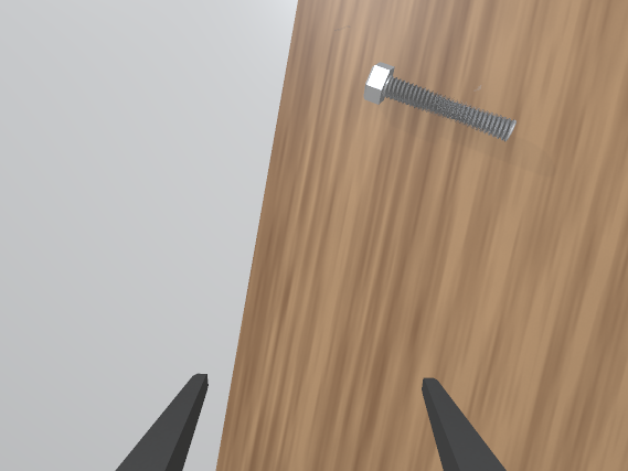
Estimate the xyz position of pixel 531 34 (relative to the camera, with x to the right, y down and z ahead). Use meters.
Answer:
(0.096, -0.088, 0.180)

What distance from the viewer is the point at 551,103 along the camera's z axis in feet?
0.587

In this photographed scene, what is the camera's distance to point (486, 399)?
190mm

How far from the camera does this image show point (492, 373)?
0.619ft

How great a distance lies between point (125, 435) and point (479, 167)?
240mm

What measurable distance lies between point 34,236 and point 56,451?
13.0 cm

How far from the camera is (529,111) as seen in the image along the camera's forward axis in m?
0.181

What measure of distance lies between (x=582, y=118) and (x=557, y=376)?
0.114 metres

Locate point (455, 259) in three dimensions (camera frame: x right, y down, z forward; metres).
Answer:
(0.066, 0.011, 0.191)

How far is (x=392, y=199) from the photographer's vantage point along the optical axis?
0.196 m

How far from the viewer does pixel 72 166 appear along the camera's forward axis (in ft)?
0.779

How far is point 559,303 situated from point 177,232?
7.50 inches

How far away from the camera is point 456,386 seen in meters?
0.193

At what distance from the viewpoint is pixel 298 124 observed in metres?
0.206

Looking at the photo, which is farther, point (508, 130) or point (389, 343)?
point (389, 343)
